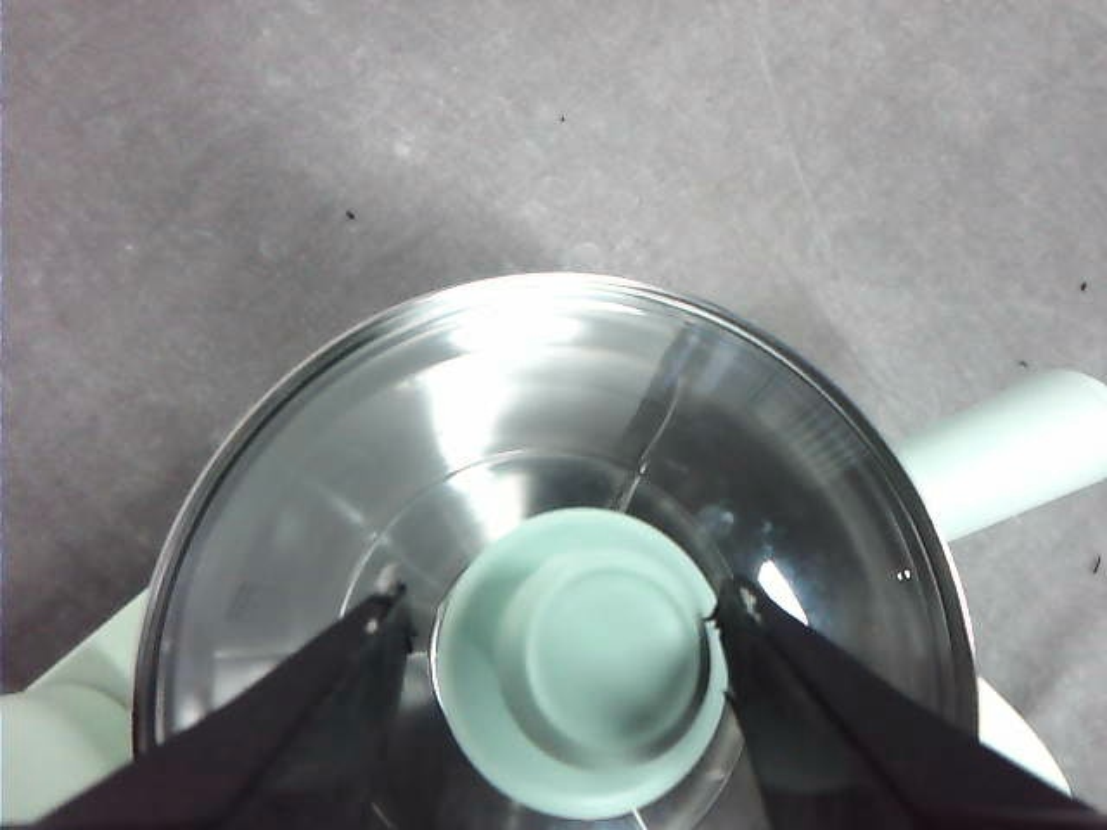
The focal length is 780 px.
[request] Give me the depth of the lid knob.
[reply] 11.0 cm
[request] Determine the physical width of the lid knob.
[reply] 4.8 cm
